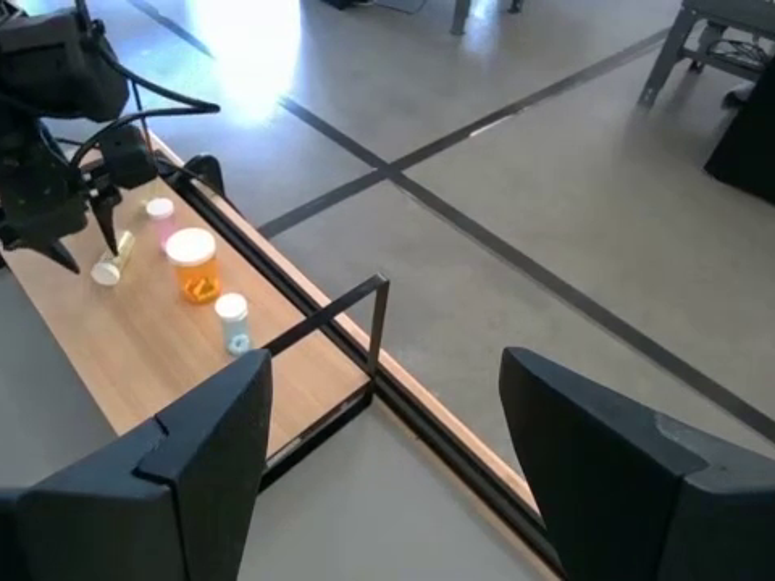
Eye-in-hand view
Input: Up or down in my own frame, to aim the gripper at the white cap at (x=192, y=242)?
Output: Move the gripper down.
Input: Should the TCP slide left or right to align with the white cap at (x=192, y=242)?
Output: I'd say left.
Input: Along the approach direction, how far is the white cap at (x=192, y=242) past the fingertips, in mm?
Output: 386 mm forward.
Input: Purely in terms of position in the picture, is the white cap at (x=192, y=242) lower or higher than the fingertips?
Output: In the picture, the white cap at (x=192, y=242) appears higher than the fingertips.
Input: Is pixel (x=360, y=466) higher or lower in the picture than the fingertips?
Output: Pixel (x=360, y=466) is lower in the picture.
